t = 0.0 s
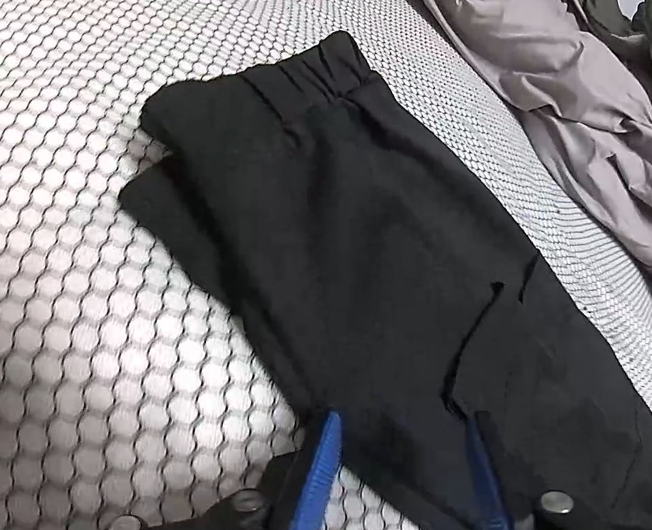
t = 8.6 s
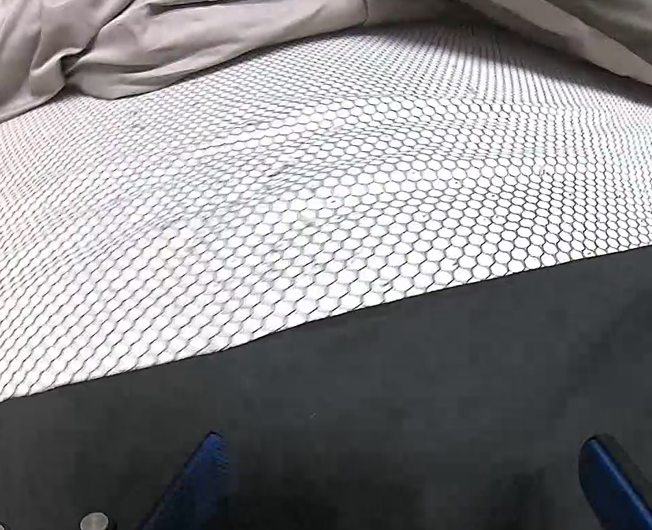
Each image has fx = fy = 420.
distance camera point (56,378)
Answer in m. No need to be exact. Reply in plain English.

Around 0.19 m.

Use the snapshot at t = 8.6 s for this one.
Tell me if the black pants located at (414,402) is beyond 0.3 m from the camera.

No.

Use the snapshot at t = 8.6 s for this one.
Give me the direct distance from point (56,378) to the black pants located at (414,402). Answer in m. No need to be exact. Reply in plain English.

Straight line: 0.19 m.

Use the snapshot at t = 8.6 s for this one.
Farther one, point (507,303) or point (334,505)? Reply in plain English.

Point (507,303), I'd say.

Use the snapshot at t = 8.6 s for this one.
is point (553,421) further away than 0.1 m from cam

Yes.

